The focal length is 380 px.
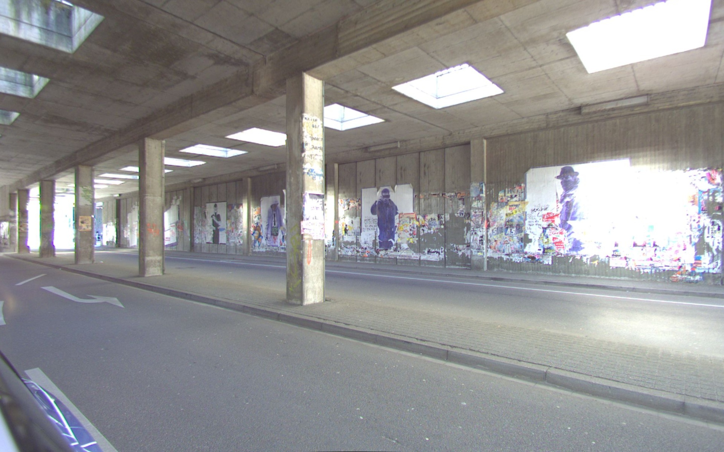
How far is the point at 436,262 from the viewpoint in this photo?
1430 cm

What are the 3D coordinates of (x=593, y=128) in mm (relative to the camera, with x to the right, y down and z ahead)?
(6939, -2748, 10995)

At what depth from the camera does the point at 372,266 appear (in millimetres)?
15260

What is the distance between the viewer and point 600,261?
35.5 ft

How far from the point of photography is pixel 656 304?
23.7 ft

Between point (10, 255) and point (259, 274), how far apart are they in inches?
935

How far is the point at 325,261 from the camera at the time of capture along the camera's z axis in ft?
23.5

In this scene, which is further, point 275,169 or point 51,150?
point 275,169

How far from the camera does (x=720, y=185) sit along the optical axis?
30.2 ft

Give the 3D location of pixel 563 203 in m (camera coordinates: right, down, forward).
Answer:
(6.31, -0.64, 11.46)

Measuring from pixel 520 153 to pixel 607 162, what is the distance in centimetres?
245

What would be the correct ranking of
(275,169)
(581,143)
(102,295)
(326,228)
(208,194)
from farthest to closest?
(208,194) → (275,169) → (581,143) → (102,295) → (326,228)

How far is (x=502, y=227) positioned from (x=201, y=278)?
979 cm

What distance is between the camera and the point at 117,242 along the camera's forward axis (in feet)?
120

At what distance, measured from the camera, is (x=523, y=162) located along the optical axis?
1221 centimetres

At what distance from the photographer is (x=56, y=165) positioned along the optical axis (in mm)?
18223

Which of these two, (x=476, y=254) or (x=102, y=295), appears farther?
(x=476, y=254)

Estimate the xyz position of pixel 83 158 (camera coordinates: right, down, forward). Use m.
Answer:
(-11.04, -2.60, 15.25)

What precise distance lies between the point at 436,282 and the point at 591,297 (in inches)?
150

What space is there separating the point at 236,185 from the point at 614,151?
63.9ft

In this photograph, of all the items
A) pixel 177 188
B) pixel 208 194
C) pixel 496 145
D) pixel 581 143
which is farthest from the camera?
pixel 177 188

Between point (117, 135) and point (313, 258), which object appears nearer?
point (313, 258)

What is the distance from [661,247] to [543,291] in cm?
387
